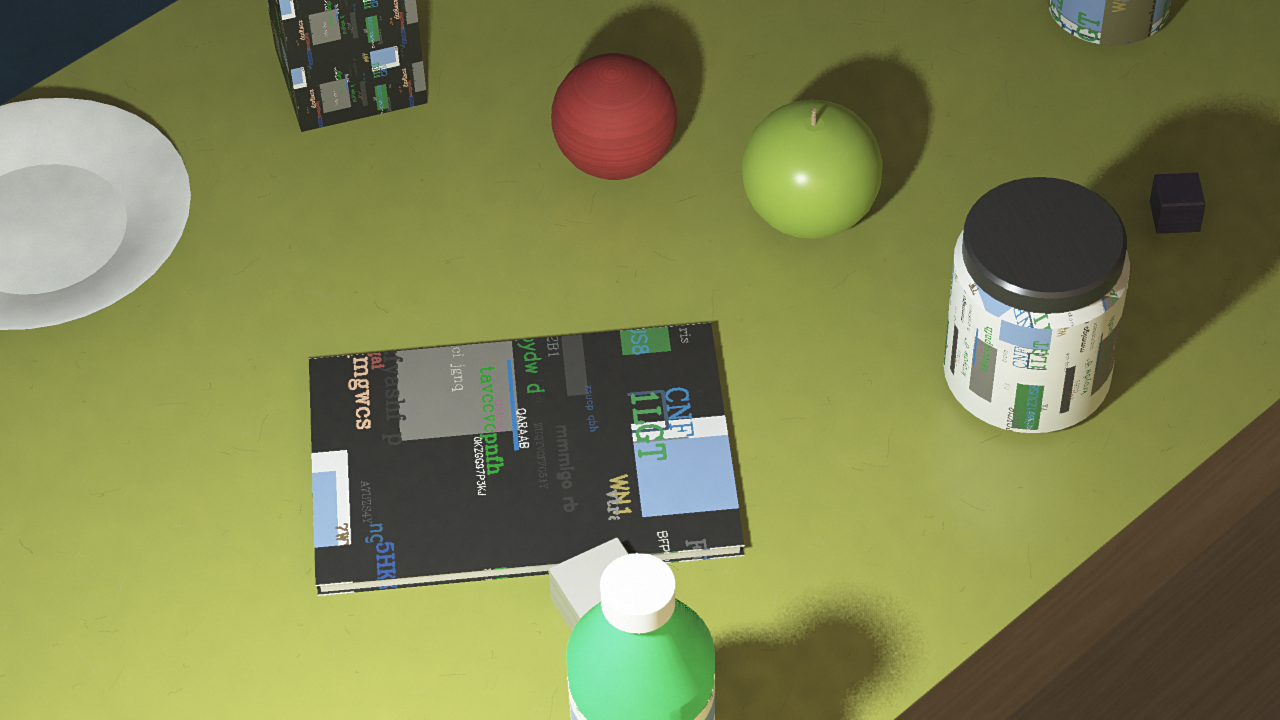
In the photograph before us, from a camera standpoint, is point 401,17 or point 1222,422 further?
point 401,17

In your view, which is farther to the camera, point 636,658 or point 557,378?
point 557,378

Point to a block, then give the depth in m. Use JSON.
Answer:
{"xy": [1177, 203], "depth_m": 1.441}

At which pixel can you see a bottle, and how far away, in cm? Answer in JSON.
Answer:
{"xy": [640, 650], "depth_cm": 113.2}

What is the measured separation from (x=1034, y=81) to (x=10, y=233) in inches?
21.97

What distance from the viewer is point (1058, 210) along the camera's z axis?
132.8cm

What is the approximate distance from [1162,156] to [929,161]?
0.124m

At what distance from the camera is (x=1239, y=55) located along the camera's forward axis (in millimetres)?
1540

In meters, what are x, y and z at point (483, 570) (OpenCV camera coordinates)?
(-0.074, 0.100, 1.323)

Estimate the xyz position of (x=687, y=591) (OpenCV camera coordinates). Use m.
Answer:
(0.023, 0.110, 1.323)

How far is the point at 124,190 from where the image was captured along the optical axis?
1.487 metres

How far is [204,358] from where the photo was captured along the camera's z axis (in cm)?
142.0

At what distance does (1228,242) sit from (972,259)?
0.678 ft

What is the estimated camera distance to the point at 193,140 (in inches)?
59.73

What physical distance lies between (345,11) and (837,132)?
0.266 m

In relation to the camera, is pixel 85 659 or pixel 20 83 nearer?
pixel 85 659

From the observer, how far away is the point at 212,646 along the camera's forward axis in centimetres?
130.9

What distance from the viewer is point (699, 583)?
1326mm

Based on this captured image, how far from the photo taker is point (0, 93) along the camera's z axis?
8.743ft
